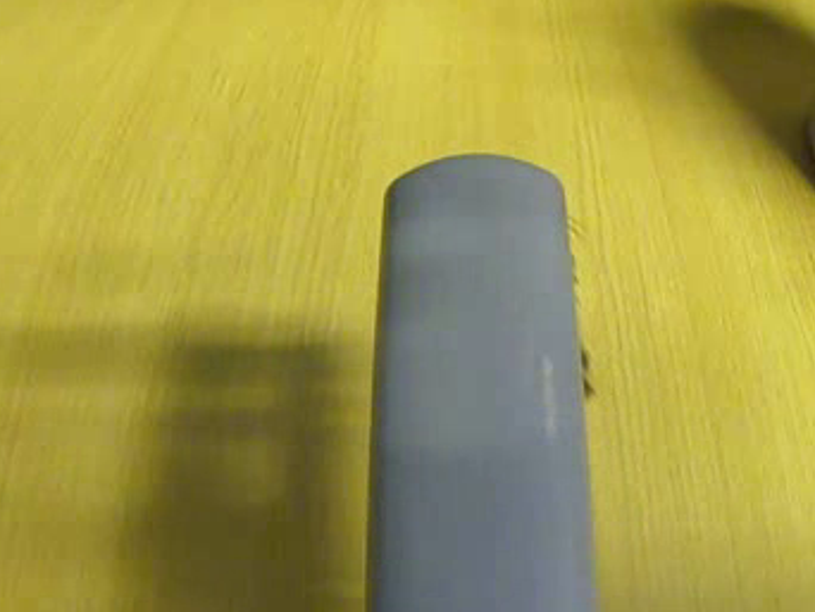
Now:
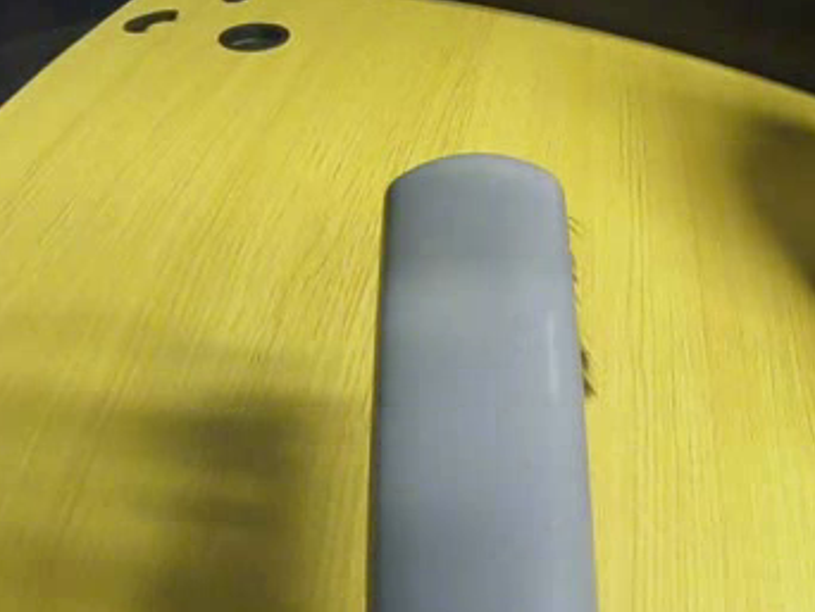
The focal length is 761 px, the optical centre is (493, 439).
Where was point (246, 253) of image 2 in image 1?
[155, 193]
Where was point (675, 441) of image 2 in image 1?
[651, 343]
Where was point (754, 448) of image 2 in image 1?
[736, 343]
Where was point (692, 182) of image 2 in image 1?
[635, 65]
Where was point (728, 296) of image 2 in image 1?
[684, 182]
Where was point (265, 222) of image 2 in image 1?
[171, 157]
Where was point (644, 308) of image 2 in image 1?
[597, 202]
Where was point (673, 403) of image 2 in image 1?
[643, 302]
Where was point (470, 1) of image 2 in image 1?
out of view
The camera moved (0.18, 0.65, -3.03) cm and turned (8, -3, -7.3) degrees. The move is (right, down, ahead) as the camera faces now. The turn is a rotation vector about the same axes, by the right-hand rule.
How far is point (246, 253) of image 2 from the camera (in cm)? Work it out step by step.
In image 1: (155, 193)
Lens distortion: too large to triangulate
Depth ≈ 35.9 cm
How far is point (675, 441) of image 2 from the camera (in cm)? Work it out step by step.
In image 1: (651, 343)
Lens distortion: too large to triangulate
Depth ≈ 33.8 cm
